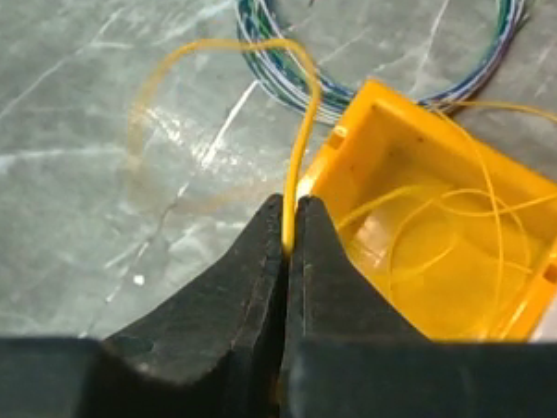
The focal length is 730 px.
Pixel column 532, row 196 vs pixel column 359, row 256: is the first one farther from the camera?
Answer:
No
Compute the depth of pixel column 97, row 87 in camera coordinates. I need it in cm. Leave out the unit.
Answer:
45.9
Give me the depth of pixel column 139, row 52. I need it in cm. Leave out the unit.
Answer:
45.7
